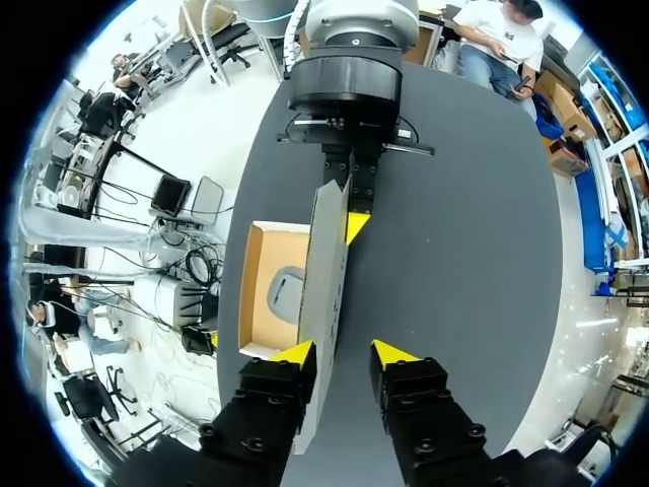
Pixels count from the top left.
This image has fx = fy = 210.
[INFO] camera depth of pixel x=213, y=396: 107.8cm.
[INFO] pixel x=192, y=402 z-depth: 107.9cm.
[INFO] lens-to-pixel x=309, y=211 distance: 32.5cm.
